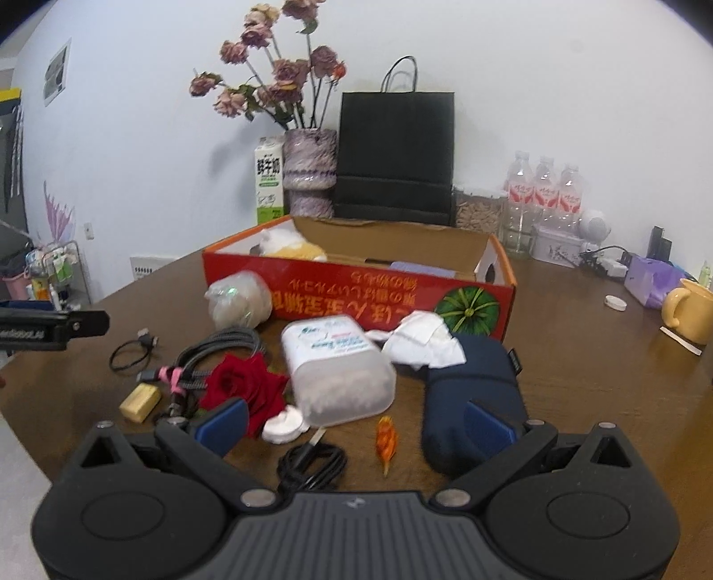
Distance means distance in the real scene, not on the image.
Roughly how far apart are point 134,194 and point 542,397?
4.702ft

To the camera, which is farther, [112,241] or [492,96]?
[112,241]

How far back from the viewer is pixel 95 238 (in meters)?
1.224

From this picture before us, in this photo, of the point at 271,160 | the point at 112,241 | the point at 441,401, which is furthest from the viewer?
the point at 112,241

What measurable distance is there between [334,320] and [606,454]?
22.1 cm

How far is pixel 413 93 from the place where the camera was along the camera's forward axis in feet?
1.856

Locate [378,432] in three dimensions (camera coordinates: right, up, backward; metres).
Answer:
(0.013, -0.070, -0.202)

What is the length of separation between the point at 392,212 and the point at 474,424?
2.079ft

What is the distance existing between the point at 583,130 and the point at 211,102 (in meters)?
1.041

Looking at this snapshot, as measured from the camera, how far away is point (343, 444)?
20.7 centimetres

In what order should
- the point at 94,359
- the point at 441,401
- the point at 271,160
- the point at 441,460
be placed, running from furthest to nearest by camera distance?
the point at 271,160 > the point at 94,359 > the point at 441,401 > the point at 441,460

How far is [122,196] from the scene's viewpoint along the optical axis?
106.1 cm

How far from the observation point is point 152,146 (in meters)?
0.918

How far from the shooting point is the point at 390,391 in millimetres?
224

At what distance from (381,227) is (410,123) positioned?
0.953 feet

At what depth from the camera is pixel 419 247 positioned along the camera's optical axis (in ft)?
1.633

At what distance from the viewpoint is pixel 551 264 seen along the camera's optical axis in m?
0.589

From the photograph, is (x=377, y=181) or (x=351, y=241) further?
(x=377, y=181)

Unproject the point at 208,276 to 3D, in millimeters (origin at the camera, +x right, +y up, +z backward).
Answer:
(-171, 51, -353)

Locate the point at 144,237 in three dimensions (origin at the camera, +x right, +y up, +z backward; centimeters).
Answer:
(-85.9, 33.9, -110.9)

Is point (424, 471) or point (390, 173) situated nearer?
point (424, 471)

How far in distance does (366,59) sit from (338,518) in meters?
0.899

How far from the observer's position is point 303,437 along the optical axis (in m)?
0.210
